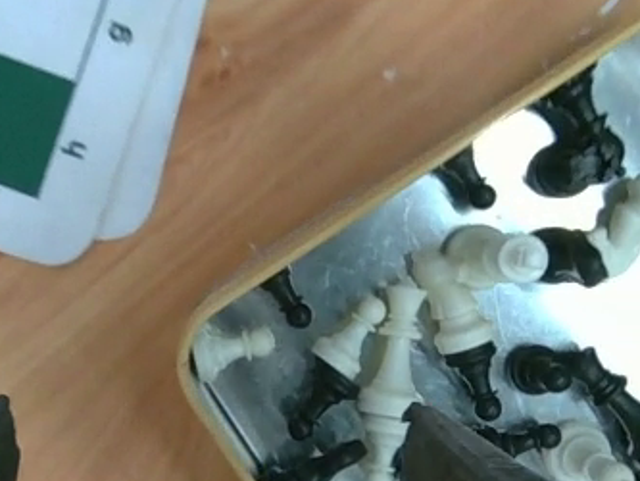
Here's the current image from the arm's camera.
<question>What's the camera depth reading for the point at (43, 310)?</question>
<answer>It's 252 mm away.</answer>
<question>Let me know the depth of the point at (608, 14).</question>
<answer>273 mm from the camera.</answer>
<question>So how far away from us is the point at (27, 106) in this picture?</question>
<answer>The point at (27, 106) sits about 251 mm away.</answer>
